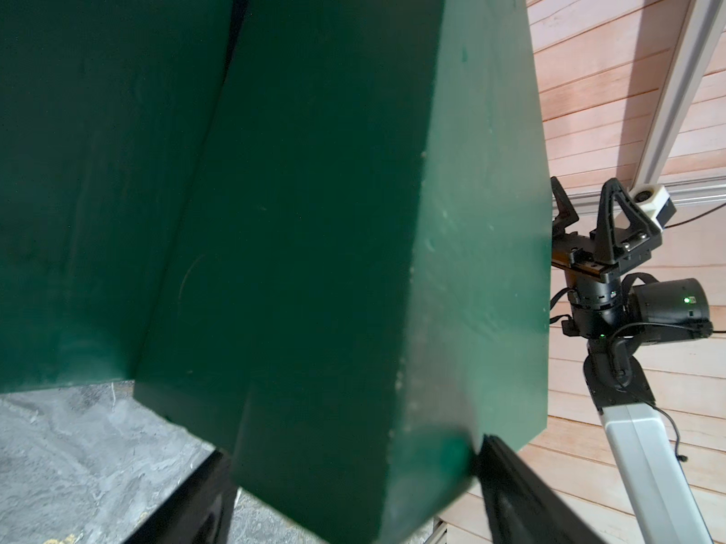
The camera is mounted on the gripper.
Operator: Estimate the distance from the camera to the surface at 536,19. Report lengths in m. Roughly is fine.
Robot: About 0.36 m
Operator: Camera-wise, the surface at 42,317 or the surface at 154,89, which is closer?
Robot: The surface at 42,317
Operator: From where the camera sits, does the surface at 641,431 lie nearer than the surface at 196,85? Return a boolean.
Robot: False
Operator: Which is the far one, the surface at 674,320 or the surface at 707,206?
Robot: The surface at 707,206
